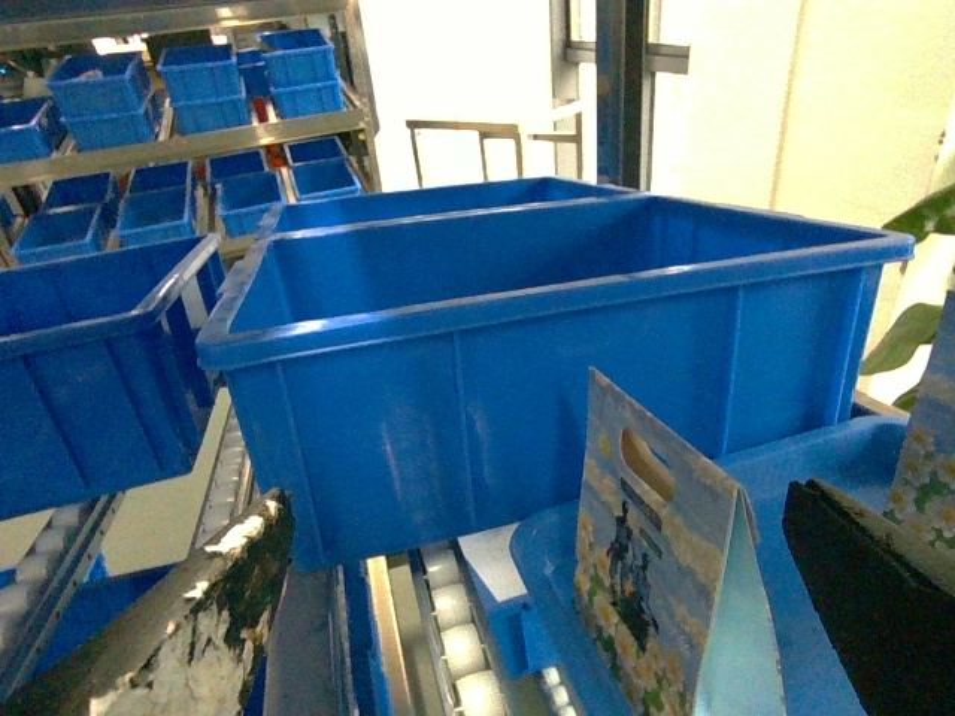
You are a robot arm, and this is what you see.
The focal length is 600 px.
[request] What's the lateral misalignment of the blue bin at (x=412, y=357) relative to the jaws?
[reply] left by 2.2 in
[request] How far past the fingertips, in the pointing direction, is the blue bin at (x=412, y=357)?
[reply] 8.8 in
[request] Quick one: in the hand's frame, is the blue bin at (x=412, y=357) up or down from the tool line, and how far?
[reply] down by 3.8 in
